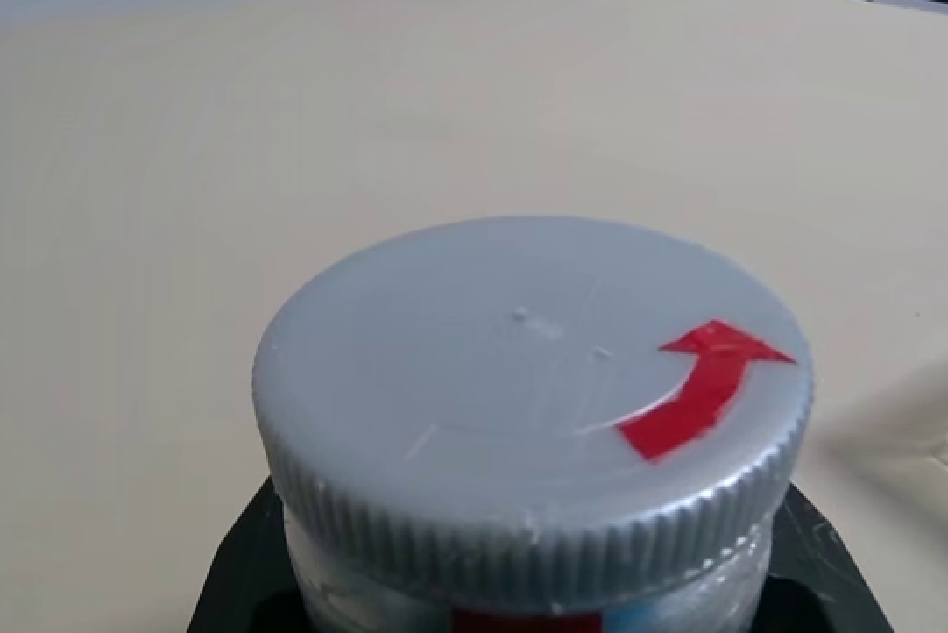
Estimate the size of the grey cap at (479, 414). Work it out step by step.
True span ≈ 5.3 cm
Endpoints: (258, 414), (806, 414)
Apparent span = 806 - 258 = 548 px
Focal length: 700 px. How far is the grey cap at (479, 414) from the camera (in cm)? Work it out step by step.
Distance = focal length * true span / apparent span = 700 * 5.3 / 548 = 6.8 cm
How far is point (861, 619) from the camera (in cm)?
7.3
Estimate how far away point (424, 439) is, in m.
0.062
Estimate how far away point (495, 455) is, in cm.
6.0
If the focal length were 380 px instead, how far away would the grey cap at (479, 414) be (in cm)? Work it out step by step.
Distance = focal length * true span / apparent span = 380 * 5.3 / 548 = 3.7 cm
